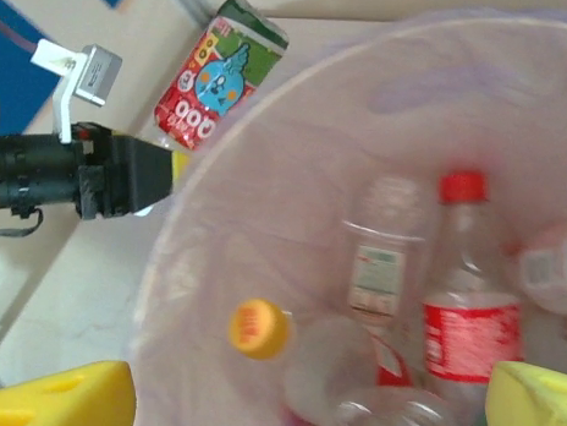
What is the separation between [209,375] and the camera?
26.3cm

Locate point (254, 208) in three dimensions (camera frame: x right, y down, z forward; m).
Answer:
(-0.017, -0.003, 0.295)

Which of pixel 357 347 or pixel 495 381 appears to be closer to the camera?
pixel 495 381

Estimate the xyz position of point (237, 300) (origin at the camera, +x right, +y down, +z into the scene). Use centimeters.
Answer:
(-2.8, 5.3, 29.5)

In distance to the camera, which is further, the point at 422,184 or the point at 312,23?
the point at 312,23

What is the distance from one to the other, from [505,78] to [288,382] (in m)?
0.225

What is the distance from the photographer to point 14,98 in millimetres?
731

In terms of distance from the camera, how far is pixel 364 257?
0.291 metres

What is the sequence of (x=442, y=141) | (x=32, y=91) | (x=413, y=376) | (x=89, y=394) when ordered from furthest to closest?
(x=32, y=91) > (x=413, y=376) > (x=442, y=141) > (x=89, y=394)

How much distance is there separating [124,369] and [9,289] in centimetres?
82.9

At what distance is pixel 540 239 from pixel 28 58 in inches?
29.12

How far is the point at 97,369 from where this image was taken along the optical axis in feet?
0.284

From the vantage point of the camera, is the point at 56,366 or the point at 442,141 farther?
the point at 56,366

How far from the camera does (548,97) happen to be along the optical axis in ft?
0.754

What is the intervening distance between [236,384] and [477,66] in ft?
0.722

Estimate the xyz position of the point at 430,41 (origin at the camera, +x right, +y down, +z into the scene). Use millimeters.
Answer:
(74, -87, 239)

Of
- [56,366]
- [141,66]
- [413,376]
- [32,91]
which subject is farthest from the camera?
[141,66]

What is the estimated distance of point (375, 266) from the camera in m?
0.294

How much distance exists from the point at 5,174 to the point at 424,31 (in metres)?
0.299

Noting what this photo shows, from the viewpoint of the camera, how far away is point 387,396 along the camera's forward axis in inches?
7.08

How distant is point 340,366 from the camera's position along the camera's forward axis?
0.310 metres

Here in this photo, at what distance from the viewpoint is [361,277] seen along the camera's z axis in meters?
0.302

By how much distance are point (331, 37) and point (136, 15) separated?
1.175 ft
